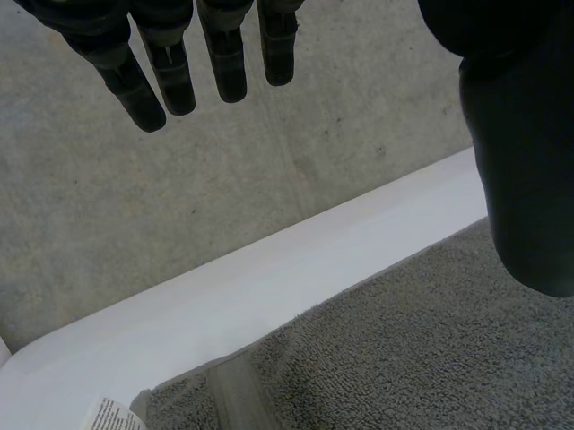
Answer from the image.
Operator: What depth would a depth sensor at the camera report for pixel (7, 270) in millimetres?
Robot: 569 mm from the camera.
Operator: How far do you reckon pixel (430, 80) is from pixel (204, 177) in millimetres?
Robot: I get 562 mm.
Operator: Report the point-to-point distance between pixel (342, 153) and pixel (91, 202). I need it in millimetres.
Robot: About 488 mm apart.
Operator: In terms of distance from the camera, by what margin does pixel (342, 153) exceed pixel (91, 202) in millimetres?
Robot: About 151 mm.
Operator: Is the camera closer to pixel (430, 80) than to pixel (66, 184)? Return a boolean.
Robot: false
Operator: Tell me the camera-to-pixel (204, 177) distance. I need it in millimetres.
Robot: Close to 657 mm.
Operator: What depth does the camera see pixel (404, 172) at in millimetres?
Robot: Roughly 807 mm from the viewpoint.
